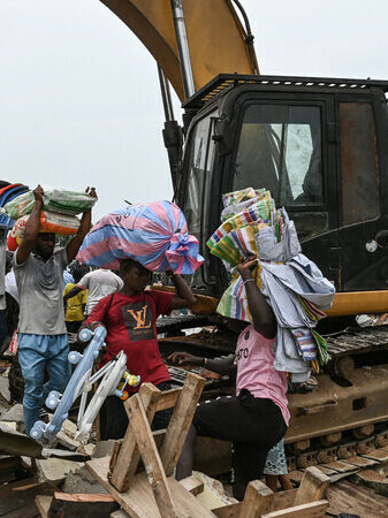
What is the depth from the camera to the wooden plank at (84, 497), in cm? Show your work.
Edge pixels: (53, 496), (115, 499)
Real size parallel to the image plane ~ 25.4 cm
Size in pixels = sqrt((115 - 53)**2 + (499 - 496)**2) = 62 px
Focal length ~ 640 px
Distance = focal length * real size / size in pixels = 640 * 25.4 / 62 = 262.2 cm
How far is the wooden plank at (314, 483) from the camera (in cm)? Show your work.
Edge pixels: (312, 466), (312, 502)
Real size parallel to the image plane ~ 13.2 cm
Size in pixels = 502 - 466 = 36 px
Distance = focal length * real size / size in pixels = 640 * 13.2 / 36 = 234.7 cm
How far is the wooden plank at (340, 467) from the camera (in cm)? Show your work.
Edge pixels: (322, 468), (357, 465)
Real size parallel to the image plane ~ 28.8 cm
Size in pixels = sqrt((357 - 322)**2 + (468 - 465)**2) = 35 px
Distance = focal length * real size / size in pixels = 640 * 28.8 / 35 = 526.6 cm
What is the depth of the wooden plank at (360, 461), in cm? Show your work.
Edge pixels: (348, 464), (378, 461)
Real size parallel to the image plane ~ 25.7 cm
Size in pixels = sqrt((378 - 348)**2 + (464 - 461)**2) = 30 px
Distance = focal length * real size / size in pixels = 640 * 25.7 / 30 = 548.3 cm
